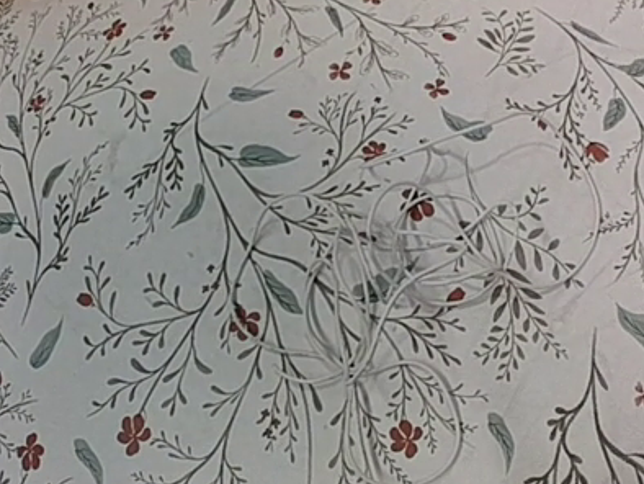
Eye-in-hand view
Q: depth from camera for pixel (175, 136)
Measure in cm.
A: I'd say 30.3 cm.
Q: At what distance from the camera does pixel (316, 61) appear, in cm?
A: Maybe 30.4 cm.
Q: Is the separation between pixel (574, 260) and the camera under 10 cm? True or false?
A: false
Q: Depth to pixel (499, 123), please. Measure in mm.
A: 264 mm, roughly.
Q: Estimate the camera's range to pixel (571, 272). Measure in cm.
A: About 22.7 cm from the camera.
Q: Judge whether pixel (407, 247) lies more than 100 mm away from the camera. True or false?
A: true
